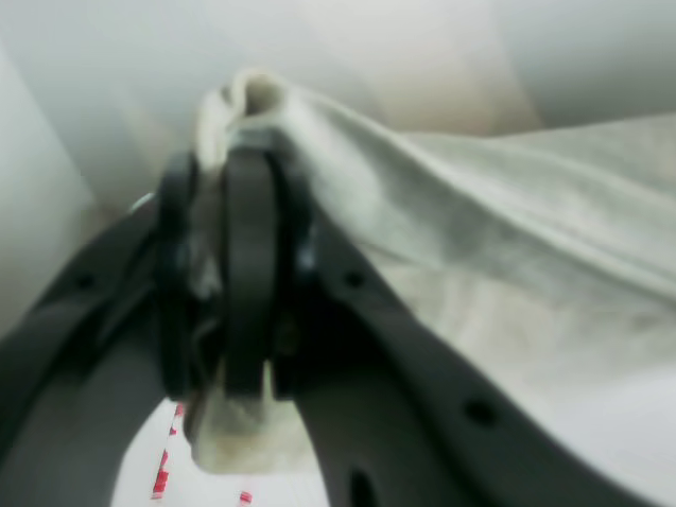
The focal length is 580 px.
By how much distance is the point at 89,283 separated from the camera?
0.082 meters

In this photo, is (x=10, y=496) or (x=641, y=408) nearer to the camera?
(x=10, y=496)

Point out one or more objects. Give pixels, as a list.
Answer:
- T-shirt (600, 219)

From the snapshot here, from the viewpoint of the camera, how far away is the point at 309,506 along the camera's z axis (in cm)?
46.4

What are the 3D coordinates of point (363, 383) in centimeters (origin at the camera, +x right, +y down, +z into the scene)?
(0.3, 1.7, 8.1)

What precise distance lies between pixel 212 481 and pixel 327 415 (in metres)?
0.438

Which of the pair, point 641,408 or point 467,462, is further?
point 641,408

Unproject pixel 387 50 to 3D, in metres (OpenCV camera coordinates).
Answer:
(0.039, -0.168, 0.485)

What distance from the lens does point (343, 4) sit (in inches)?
18.00

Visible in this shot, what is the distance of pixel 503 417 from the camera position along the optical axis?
0.226ft

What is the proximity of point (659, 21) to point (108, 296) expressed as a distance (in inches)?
20.61

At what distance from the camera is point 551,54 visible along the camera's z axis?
497mm

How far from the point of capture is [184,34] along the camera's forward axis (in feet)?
1.526

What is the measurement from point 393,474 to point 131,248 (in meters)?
0.051

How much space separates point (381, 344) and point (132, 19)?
467 millimetres

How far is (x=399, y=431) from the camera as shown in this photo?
0.238ft

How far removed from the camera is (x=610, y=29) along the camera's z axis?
0.486 meters
